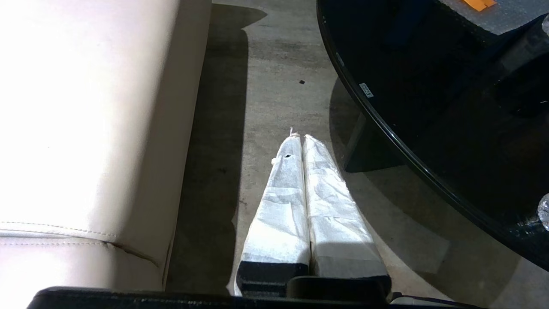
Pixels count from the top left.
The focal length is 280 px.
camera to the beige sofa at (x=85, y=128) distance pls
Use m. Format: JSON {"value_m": 0.312}
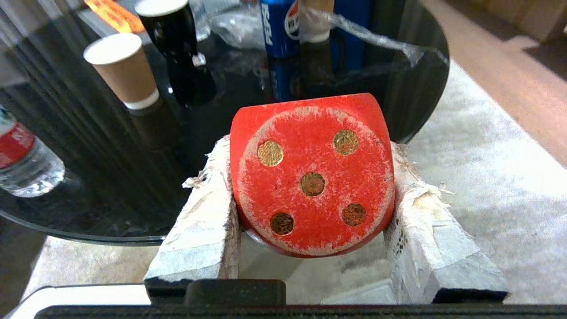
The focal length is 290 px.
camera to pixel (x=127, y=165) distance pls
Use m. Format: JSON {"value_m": 0.395}
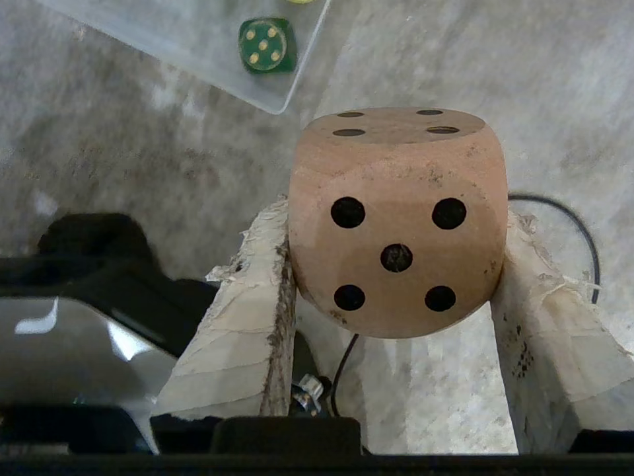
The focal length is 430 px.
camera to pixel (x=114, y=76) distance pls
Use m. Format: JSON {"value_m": 0.509}
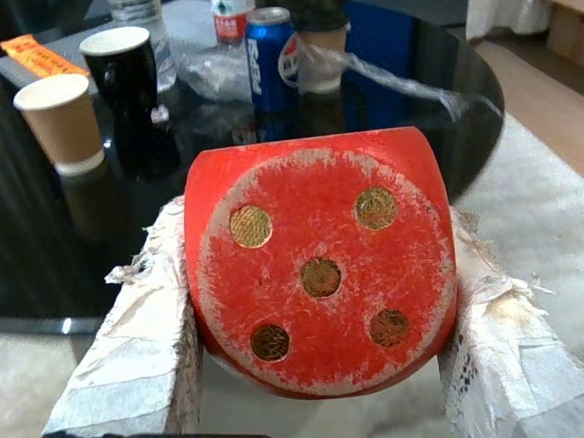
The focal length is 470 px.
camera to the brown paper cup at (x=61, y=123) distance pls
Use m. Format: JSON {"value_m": 0.513}
